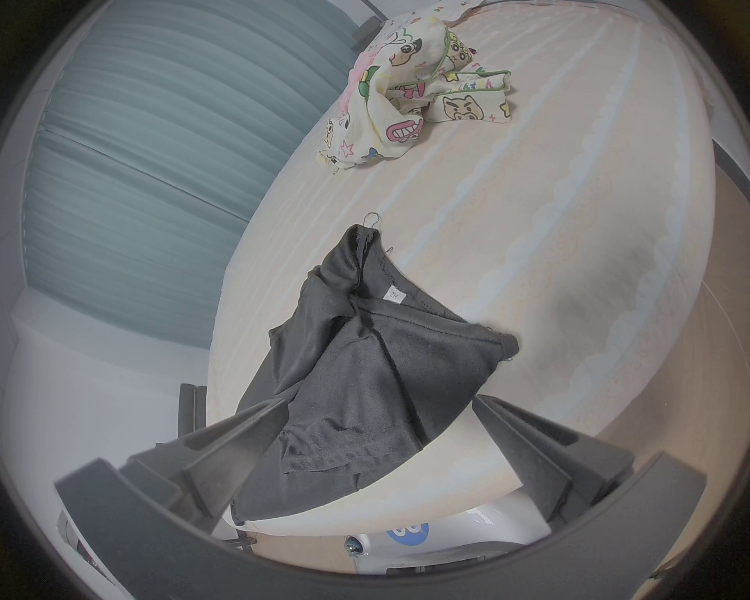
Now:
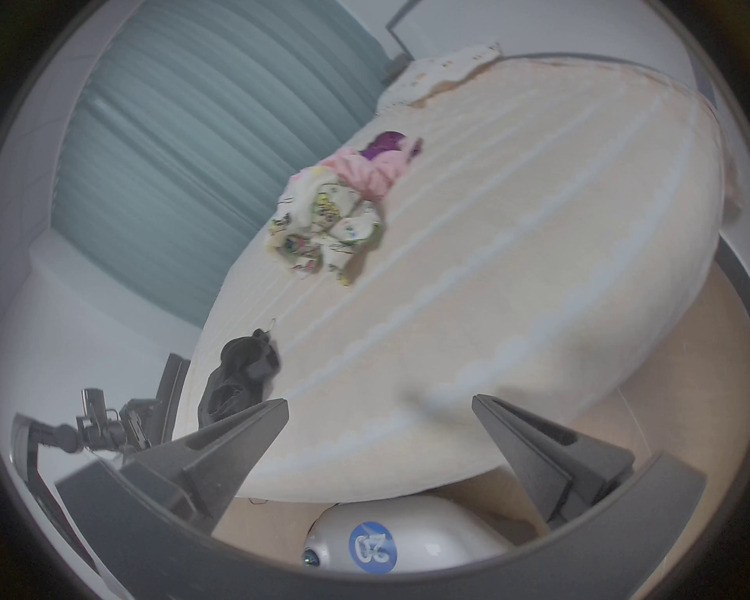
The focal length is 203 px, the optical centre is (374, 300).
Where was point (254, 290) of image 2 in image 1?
[289, 238]
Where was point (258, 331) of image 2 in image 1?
[355, 230]
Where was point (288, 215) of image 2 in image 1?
[417, 42]
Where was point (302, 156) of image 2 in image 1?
[286, 136]
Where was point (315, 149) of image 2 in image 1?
[297, 125]
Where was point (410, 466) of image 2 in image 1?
out of view
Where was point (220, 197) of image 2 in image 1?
[202, 196]
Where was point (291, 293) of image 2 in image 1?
[387, 178]
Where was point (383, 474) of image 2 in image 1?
out of view
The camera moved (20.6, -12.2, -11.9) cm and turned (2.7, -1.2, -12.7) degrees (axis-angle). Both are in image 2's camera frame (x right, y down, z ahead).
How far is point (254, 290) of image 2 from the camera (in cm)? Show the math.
Same point in image 1: (289, 238)
Lens distortion: too large to triangulate
Depth ≈ 54.1 cm
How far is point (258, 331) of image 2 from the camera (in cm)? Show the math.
Same point in image 1: (355, 230)
Lens distortion: too large to triangulate
Depth ≈ 32.9 cm
